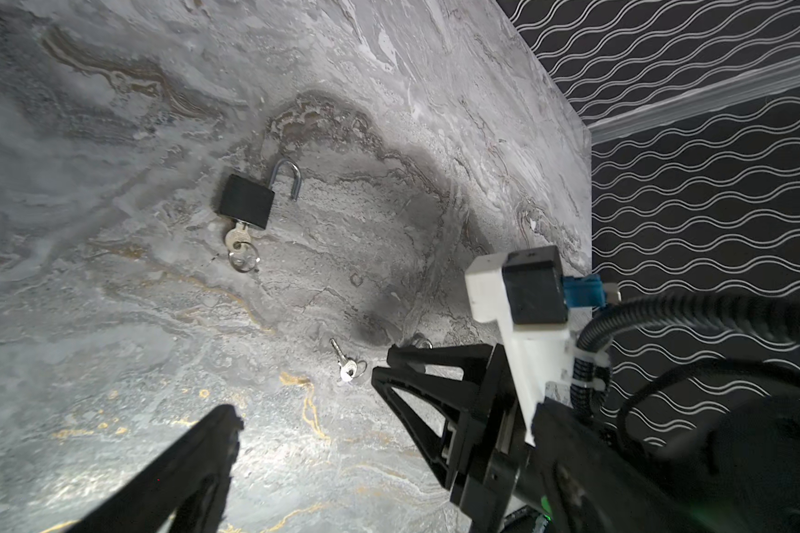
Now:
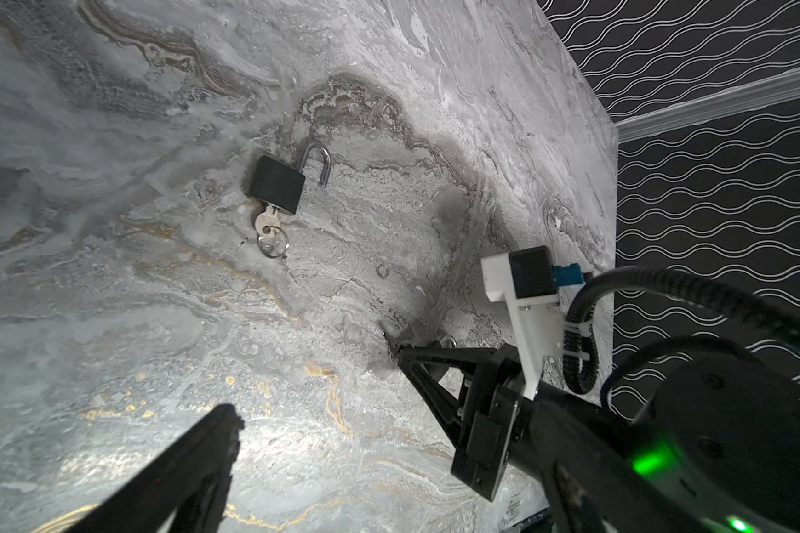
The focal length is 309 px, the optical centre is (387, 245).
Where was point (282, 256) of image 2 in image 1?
[254, 270]
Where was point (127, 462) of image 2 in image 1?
[100, 478]
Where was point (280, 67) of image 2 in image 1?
[247, 88]
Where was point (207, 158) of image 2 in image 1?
[176, 179]
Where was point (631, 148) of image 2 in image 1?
[603, 149]
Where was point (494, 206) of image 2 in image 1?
[467, 211]
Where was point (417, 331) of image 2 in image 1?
[393, 337]
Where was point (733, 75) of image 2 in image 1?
[695, 77]
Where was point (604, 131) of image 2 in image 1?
[576, 134]
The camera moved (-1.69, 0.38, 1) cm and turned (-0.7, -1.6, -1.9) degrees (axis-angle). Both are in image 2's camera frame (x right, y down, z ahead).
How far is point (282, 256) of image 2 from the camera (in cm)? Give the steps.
Same point in image 1: (254, 270)
Lens distortion: small
Corrected for the turn = (254, 270) rotated by (0.7, 1.6, 1.9) degrees = (264, 262)
Disparity in x = 264 - 282 = -18 px
Pixels from centre = 264 - 387 = -123 px
Depth = (focal length · move right - pixels from centre · move ahead) / disparity = (309 · (-1.69) - (-123) · 1) / (-18) = (-522.21 - (-123)) / (-18) = -399.21 / (-18) = 22.2 cm
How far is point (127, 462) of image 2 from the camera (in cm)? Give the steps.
Same point in image 1: (100, 478)
Lens distortion: small, but non-square pixels can throw off triangulation
Depth by eye ≈ 16.3 cm
